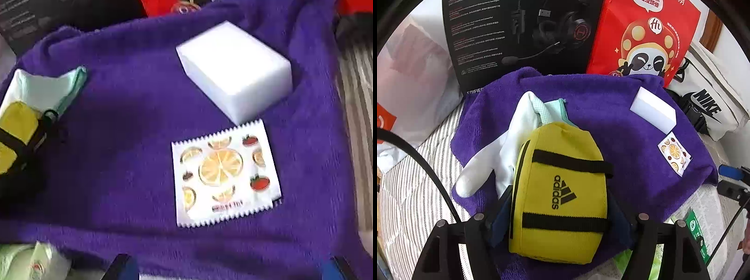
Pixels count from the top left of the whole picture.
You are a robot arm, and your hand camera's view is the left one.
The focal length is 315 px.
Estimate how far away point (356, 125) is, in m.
0.205
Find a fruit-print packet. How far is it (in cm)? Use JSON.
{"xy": [224, 174], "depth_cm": 19.3}
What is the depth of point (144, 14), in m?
0.280
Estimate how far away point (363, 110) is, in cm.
21.0
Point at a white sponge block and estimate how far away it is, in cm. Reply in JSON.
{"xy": [234, 75], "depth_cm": 19.8}
